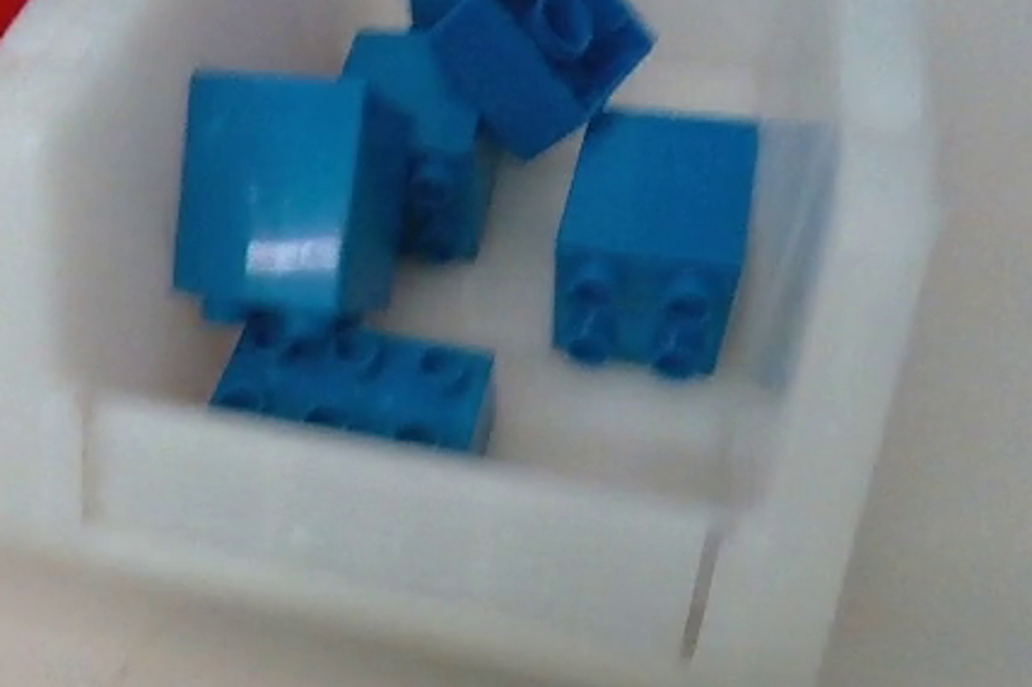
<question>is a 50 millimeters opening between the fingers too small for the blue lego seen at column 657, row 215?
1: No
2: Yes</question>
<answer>1</answer>
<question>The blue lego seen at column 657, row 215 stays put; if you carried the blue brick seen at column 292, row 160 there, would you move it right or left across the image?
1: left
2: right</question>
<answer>2</answer>
